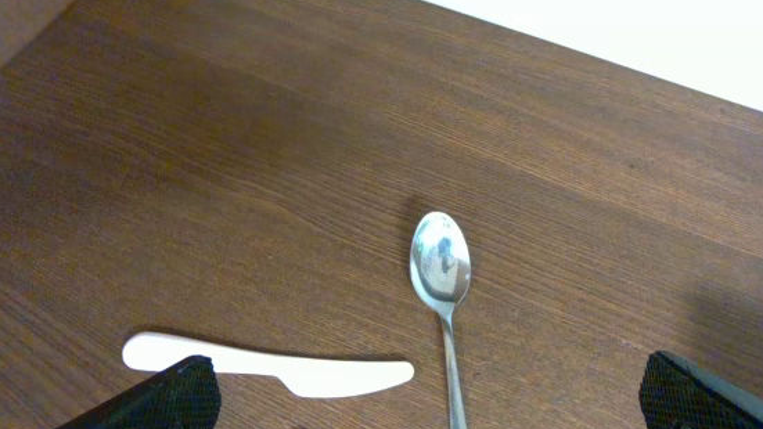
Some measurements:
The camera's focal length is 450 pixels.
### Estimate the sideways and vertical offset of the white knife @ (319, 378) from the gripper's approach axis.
7.0 centimeters left and 13.7 centimeters down

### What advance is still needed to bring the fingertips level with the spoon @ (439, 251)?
18.6 centimeters

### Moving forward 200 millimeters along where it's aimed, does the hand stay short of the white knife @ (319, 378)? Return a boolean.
False

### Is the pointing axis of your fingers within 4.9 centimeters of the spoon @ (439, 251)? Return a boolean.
False

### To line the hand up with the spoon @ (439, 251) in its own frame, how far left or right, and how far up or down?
0.4 centimeters right and 7.6 centimeters down

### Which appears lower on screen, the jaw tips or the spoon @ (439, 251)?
The jaw tips

